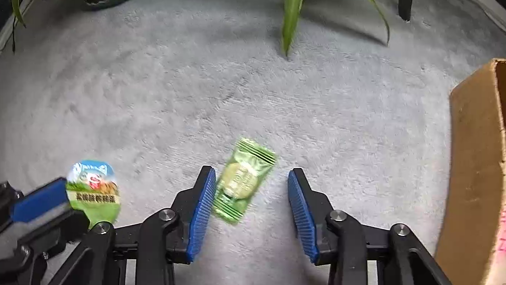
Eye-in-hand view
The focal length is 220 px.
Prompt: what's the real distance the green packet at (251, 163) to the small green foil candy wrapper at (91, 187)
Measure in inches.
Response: Approximately 4.4 inches

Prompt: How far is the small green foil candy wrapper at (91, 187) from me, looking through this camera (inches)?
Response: Approximately 4.6 inches

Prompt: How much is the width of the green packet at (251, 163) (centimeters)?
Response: Approximately 2.3 centimeters

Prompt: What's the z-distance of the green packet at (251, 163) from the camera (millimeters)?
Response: Approximately 130 millimeters

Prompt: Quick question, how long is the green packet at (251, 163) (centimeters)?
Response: Approximately 4.9 centimeters

